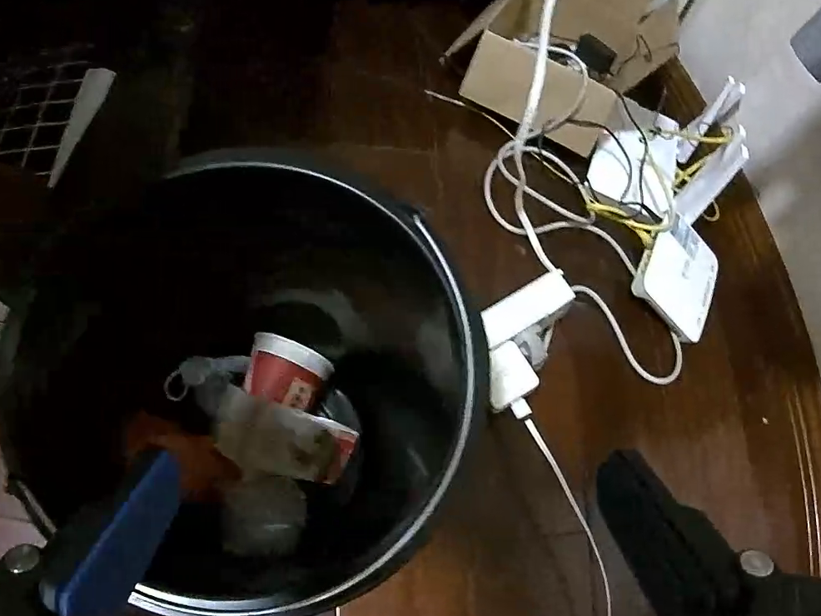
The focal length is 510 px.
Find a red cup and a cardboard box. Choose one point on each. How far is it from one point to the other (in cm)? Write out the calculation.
Red cup: at (286, 374), depth ≈ 41.0 cm
Cardboard box: at (604, 2), depth ≈ 67.0 cm
Difference across the image ≈ 69.9 cm
Depth difference = 67.0 - 41.0 = 26.0 cm
Straight-line distance = √(difference across the image² + depth difference²) = √(69.9² + 26.0²) = 74.6 cm
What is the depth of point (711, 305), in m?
0.57
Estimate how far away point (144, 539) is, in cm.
8.7
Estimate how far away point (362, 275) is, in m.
0.33
